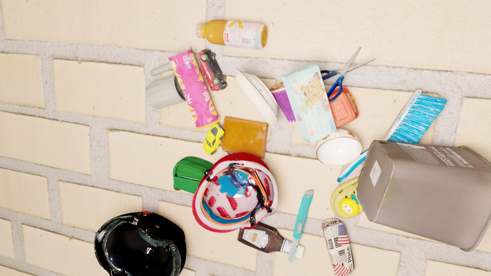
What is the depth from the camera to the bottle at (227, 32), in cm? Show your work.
Edges: (196, 29), (267, 37)
True size across the line of sight ≈ 19.0 cm
Size in the image = √((267 - 196)² + (37 - 29)²) = 71 px
Focal length ≈ 350 px
Distance = focal length × true size / size in the image = 350 × 19.0 / 71 = 93.7 cm
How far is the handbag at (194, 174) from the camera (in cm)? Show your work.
Edges: (198, 157), (177, 190)
True size across the line of sight ≈ 11.8 cm
Size in the image = √((198 - 177)² + (190 - 157)²) = 39 px
Distance = focal length × true size / size in the image = 350 × 11.8 / 39 = 105.9 cm
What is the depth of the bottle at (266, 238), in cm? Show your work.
Edges: (239, 230), (302, 255)
True size across the line of sight ≈ 19.9 cm
Size in the image = √((302 - 239)² + (255 - 230)²) = 68 px
Distance = focal length × true size / size in the image = 350 × 19.9 / 68 = 102.4 cm
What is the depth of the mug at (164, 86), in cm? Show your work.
Edges: (153, 69), (168, 105)
True size across the line of sight ≈ 11.5 cm
Size in the image = √((168 - 153)² + (105 - 69)²) = 39 px
Distance = focal length × true size / size in the image = 350 × 11.5 / 39 = 103.2 cm
